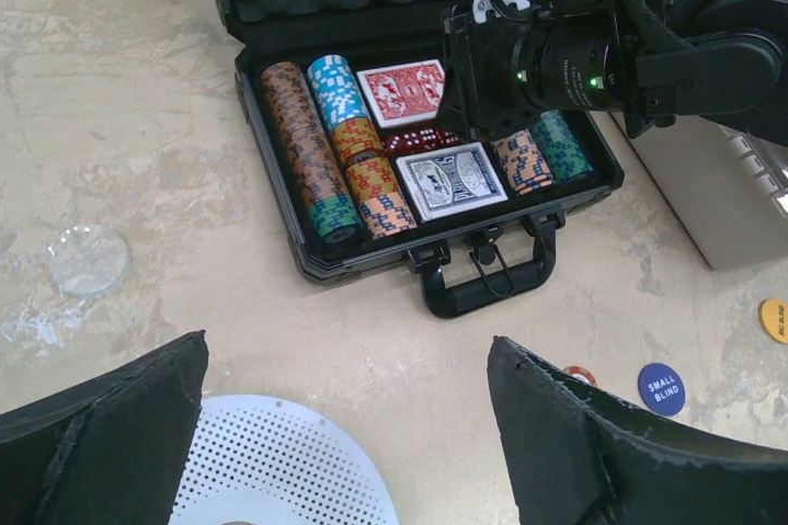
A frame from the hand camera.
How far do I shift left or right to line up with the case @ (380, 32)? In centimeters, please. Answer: 1.6 cm right
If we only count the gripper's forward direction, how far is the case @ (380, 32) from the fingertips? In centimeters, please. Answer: 37.7 cm
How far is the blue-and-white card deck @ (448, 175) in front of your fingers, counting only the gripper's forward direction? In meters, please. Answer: 0.268 m
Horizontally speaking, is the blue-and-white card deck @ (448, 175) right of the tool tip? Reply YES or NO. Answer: YES
